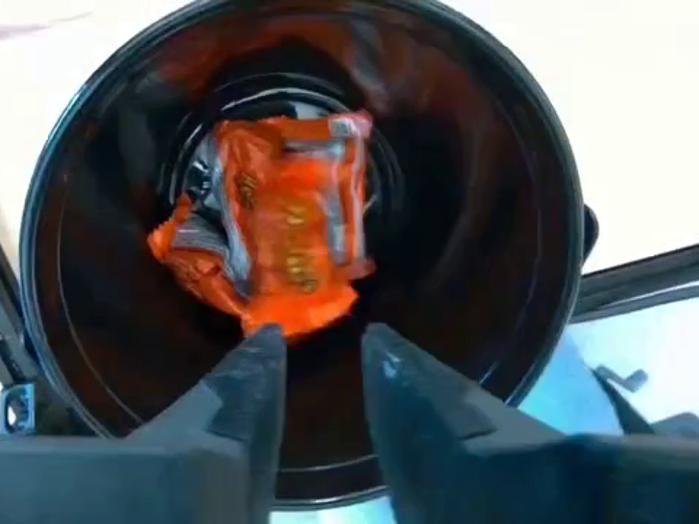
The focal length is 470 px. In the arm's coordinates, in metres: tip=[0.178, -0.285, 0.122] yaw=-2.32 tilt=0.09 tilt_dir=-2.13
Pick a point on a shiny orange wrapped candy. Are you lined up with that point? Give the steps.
Shiny orange wrapped candy: at (289, 224)
Spot straight below the gripper: (290, 243)
Gap right in the picture ≈ 0.000 m
Gap up in the picture ≈ 0.006 m
Picture right, in the arm's axes = (cos(yaw), sin(yaw)) = (cos(-2.32), sin(-2.32)) = (-0.681, -0.732)
Picture up, in the arm's axes = (-sin(yaw), cos(yaw)) = (0.732, -0.681)
Move = gap right × picture right + gap up × picture up = 0.000 × (-0.681, -0.732) + 0.006 × (0.732, -0.681) = (0.004, -0.004) m
New position = tip + move = (0.178, -0.285) + (0.004, -0.004) = (0.182, -0.289) m
Distance to move = √(0.004² + (-0.004)²) = 0.006 m
Lined up (within 0.02 m)? 0.006 < 0.02, so yes
